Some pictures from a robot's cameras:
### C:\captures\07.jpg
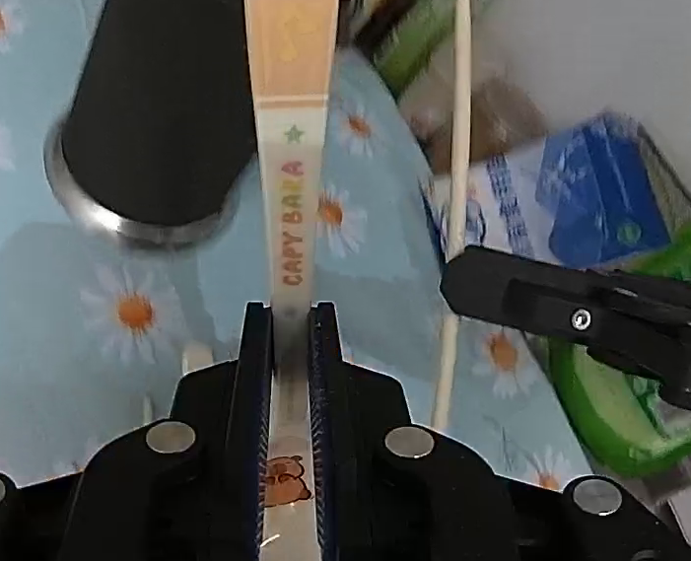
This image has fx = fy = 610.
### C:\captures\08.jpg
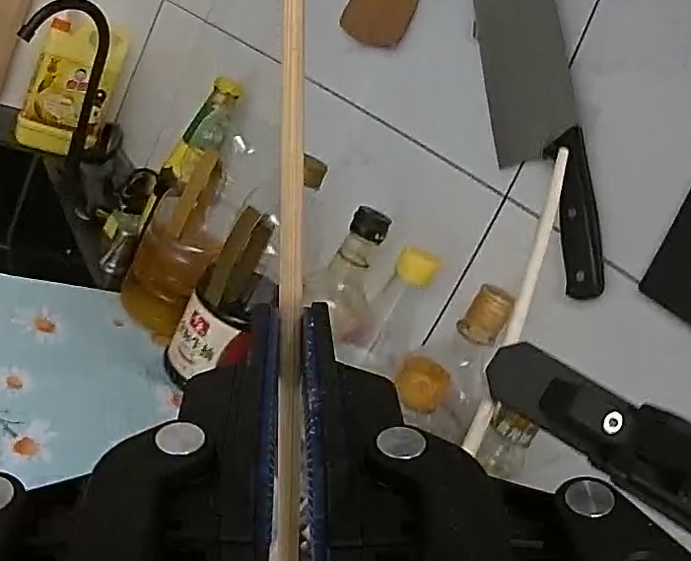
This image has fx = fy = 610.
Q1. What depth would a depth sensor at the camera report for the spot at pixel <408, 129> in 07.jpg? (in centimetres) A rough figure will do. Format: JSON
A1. {"result_cm": 49}

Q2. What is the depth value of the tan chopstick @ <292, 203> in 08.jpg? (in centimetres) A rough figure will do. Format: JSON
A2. {"result_cm": 13}

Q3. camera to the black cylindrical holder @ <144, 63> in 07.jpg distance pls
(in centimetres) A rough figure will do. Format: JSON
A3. {"result_cm": 23}

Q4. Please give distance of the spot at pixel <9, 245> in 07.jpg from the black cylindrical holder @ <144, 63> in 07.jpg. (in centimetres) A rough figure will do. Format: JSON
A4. {"result_cm": 12}

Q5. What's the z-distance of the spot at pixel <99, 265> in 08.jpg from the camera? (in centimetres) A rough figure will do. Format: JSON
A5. {"result_cm": 71}

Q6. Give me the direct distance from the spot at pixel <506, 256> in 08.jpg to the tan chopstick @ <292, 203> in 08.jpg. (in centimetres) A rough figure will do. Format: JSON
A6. {"result_cm": 37}

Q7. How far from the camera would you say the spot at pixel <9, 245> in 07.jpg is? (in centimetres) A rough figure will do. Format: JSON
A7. {"result_cm": 27}

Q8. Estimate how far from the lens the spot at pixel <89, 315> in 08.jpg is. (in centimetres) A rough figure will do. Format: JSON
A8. {"result_cm": 61}

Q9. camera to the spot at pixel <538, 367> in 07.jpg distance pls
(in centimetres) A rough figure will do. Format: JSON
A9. {"result_cm": 44}

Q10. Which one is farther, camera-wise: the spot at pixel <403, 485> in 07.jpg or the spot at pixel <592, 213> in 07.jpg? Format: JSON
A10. {"result": "spot at pixel <592, 213> in 07.jpg"}

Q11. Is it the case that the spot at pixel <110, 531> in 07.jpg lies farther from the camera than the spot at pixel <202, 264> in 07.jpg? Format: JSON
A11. {"result": false}

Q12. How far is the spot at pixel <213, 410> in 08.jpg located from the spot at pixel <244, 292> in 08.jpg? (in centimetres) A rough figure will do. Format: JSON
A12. {"result_cm": 48}

